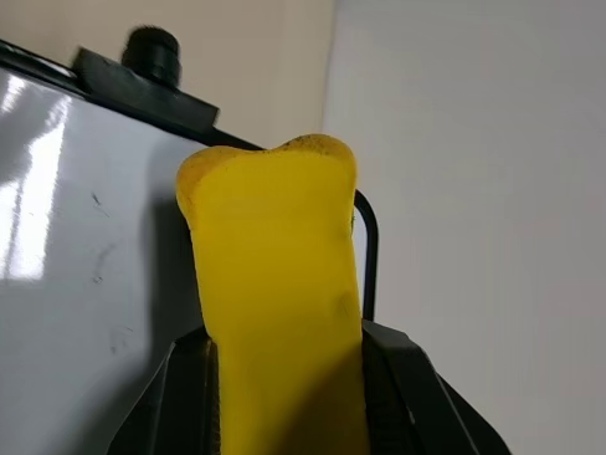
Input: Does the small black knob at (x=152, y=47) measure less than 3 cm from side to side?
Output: Yes.
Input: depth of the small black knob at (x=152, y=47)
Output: 9.7 cm.
